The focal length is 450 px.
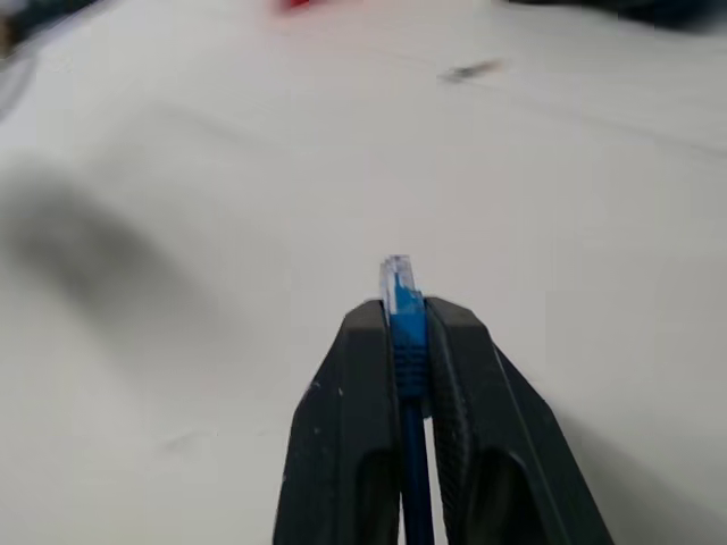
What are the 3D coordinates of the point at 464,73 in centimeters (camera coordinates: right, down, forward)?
(6.1, -11.7, 26.0)

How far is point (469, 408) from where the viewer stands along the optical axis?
2.48 inches

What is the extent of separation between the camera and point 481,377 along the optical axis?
2.65 inches

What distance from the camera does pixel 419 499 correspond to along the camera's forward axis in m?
0.074

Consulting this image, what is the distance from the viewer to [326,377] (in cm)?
7.1

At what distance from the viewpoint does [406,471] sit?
0.075 meters

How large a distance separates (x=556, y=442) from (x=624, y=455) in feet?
0.236

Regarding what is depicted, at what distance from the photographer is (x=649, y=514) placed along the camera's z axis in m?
0.107

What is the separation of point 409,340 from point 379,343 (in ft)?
0.043

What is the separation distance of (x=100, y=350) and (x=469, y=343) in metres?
0.181

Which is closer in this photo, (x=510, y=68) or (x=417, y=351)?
(x=417, y=351)

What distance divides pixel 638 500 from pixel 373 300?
8.4cm

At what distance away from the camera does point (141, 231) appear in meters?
0.244

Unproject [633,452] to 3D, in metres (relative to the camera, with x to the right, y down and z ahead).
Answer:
(0.071, 0.047, 0.116)

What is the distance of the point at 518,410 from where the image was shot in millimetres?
64
